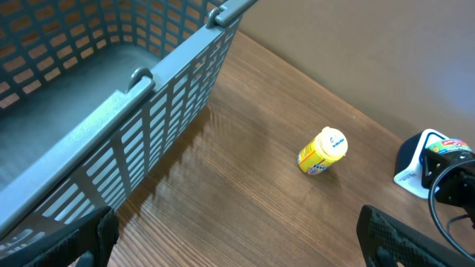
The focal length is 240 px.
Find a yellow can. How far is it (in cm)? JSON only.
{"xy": [327, 147], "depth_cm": 40.7}
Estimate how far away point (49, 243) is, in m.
0.07
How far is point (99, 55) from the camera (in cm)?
46.2
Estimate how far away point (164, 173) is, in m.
0.41
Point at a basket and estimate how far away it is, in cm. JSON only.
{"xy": [111, 62], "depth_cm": 46.6}
